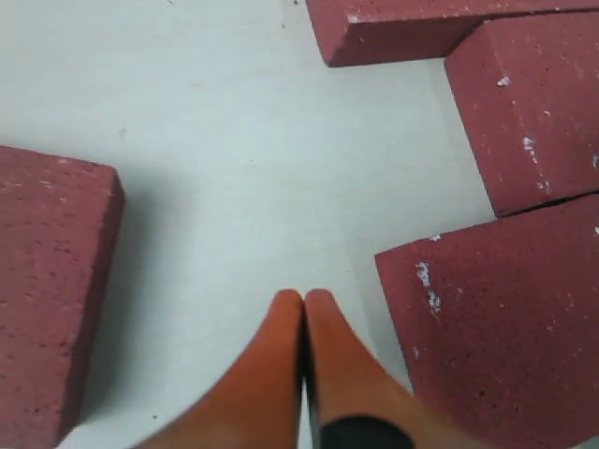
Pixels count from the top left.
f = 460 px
### Is the loose brick at (47, 282) inside 5.8 centimetres of the manipulator's finger tips? Format: JSON
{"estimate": false}

### Up-down offset from the TCP line to the paved bricks at (505, 327), per the wrist camera? [cm] Round it. Format: JSON Use signs: + is up.
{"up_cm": -7}

### Check whether the paved bricks at (505, 327) lies right of the TCP. Format: JSON
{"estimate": true}

### How far is the paved bricks at (505, 327) from me, looking through this camera? [cm] Round it. Format: JSON
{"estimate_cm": 24}

